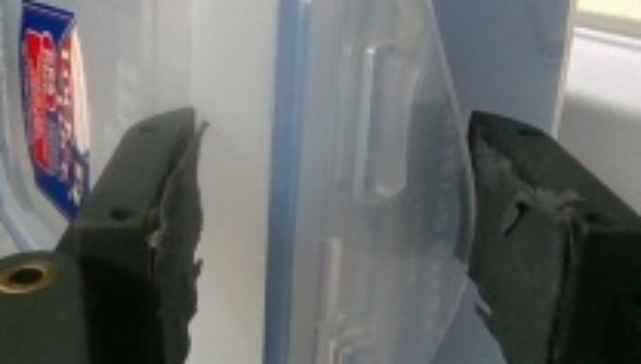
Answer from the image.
- camera distance the point at (639, 118) minus the point at (408, 84) (millimeters): 160
- farther one between the point at (633, 41) and the point at (352, 217): point at (633, 41)
- greater camera distance (the point at (121, 195), the point at (593, 118)): point at (593, 118)
- the point at (1, 239) camera range (millimeters): 390
